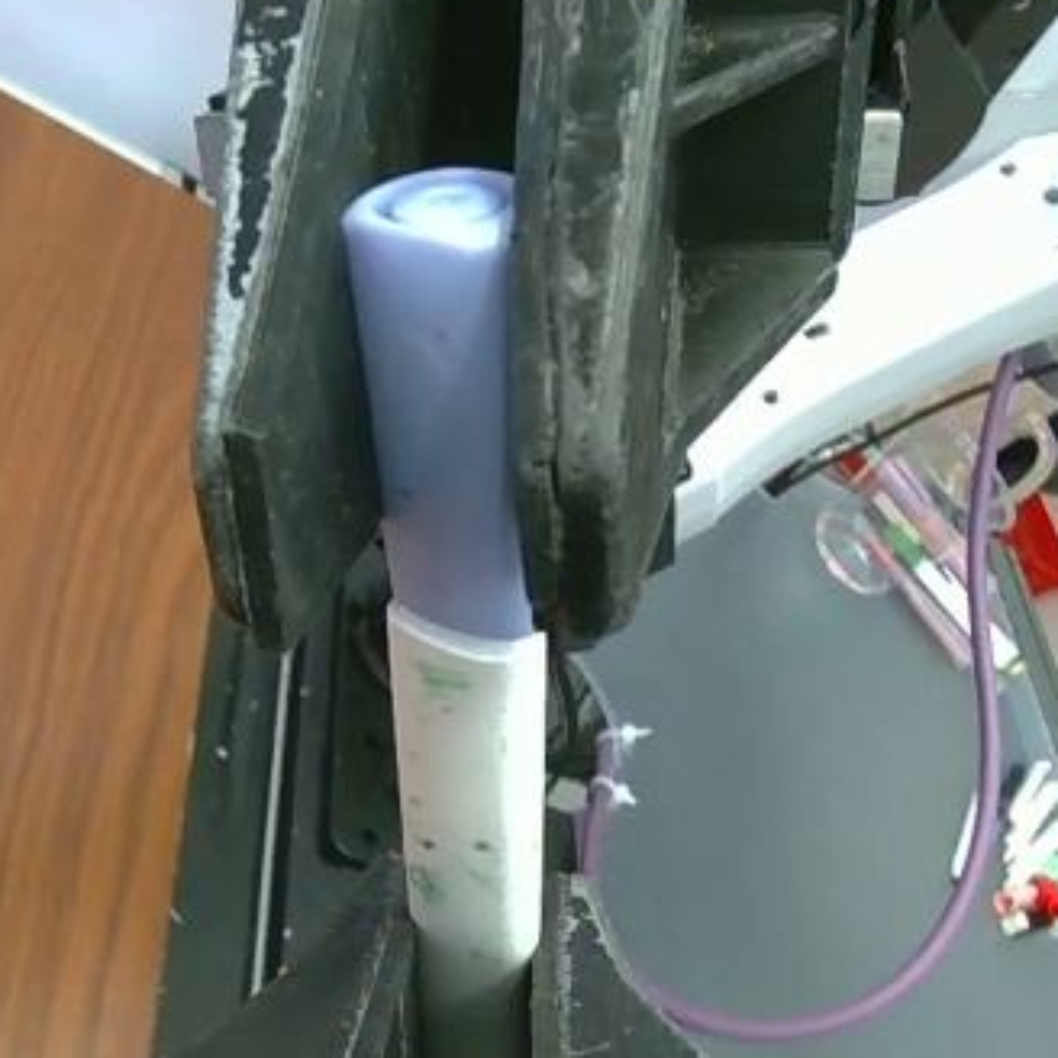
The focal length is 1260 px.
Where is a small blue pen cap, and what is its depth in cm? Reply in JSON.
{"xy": [427, 237], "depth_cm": 7.2}
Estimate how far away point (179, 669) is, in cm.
44.3
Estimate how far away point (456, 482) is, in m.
0.082
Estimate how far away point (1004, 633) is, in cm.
87.6
